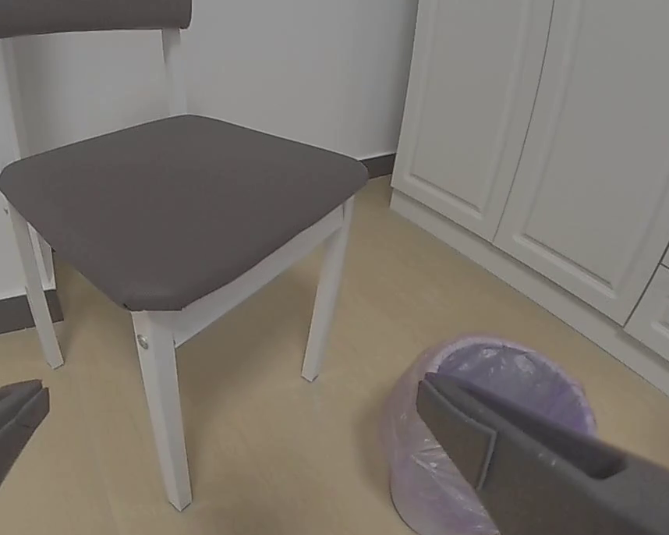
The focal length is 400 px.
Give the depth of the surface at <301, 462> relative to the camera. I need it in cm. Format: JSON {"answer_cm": 64.1}
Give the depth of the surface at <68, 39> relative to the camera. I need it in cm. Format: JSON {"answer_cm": 65.8}
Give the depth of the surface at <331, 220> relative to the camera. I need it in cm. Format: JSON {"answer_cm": 54.5}
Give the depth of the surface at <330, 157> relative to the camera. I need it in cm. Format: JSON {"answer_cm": 54.2}
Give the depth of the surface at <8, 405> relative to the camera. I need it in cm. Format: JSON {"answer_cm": 6.9}
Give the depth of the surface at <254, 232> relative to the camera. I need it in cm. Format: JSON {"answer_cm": 36.7}
